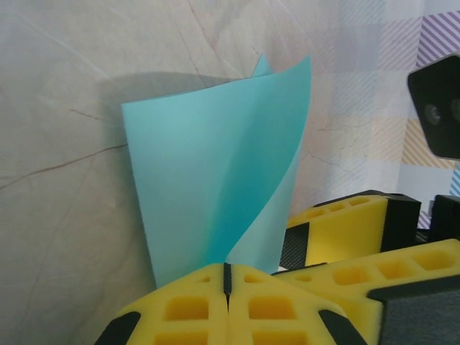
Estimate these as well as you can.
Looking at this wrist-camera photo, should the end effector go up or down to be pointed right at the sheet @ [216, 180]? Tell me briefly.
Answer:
Up from the camera's view.
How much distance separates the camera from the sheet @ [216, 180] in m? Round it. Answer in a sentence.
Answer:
It's roughly 0.10 m from the lens.
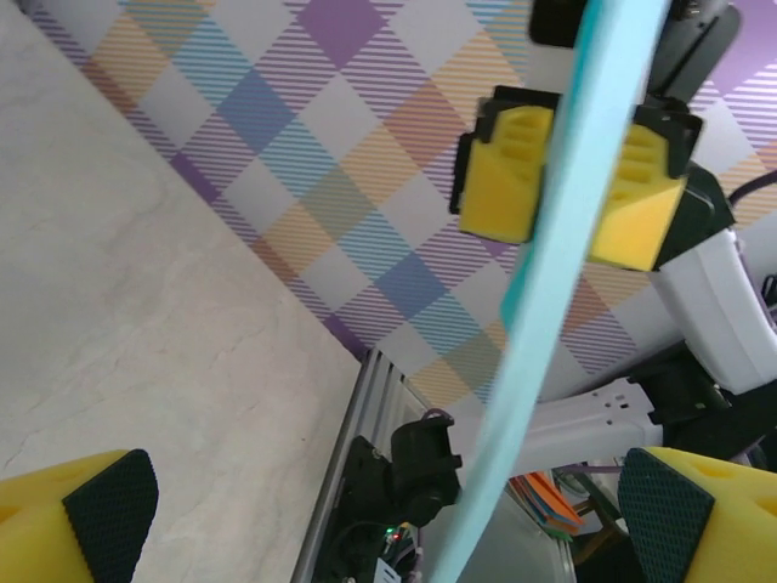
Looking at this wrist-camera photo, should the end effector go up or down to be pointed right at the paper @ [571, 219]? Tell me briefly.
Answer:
Up from the camera's view.
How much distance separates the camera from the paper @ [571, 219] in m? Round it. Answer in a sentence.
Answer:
It's roughly 0.12 m from the lens.
